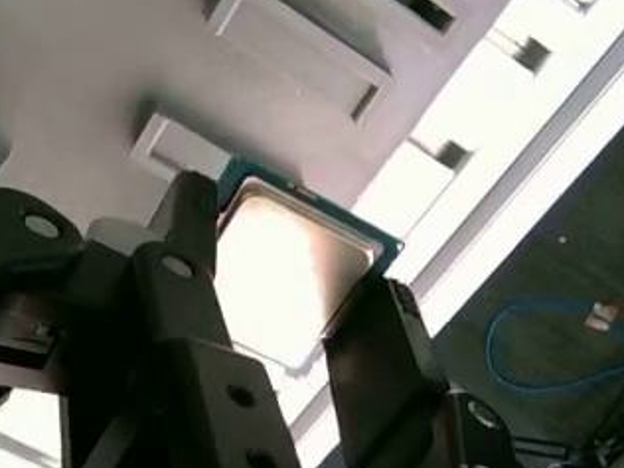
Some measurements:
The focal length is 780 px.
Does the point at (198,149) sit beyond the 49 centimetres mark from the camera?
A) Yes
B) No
B
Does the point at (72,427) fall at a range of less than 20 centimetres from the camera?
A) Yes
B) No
A
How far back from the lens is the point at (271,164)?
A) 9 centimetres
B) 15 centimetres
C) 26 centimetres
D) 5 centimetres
C
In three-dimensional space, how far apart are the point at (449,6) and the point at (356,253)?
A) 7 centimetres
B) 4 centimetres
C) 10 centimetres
C
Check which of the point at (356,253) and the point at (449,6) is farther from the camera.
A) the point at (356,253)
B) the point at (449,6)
B
